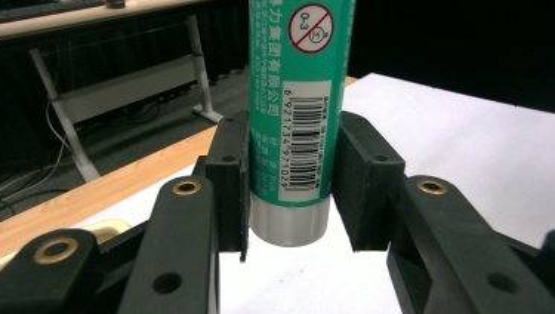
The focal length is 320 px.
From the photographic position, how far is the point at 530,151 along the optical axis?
1.317 feet

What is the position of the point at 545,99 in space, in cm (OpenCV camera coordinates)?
(59.5, -12.7, 72.7)

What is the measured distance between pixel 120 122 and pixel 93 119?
151 mm

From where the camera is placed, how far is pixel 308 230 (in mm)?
100

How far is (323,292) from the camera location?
0.843ft

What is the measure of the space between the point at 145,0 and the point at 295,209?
142.1 cm

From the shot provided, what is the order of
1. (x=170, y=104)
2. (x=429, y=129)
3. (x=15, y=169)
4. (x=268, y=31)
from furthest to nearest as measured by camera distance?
(x=170, y=104), (x=15, y=169), (x=429, y=129), (x=268, y=31)

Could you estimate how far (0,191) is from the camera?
4.764 feet

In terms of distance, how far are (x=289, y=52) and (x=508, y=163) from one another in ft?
1.34

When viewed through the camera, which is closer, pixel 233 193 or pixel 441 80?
pixel 233 193

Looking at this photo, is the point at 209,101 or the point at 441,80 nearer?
the point at 441,80

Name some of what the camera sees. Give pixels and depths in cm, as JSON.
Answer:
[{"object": "green glue stick", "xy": [290, 86], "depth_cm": 8.0}]

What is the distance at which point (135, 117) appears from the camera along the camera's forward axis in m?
2.03

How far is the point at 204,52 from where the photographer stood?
2309 millimetres

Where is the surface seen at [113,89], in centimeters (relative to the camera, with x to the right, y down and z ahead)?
(-80.9, -33.2, 154.0)

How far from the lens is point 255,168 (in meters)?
0.10

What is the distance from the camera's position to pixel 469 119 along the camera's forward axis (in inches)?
18.93

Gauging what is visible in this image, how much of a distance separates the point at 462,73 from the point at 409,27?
225 millimetres
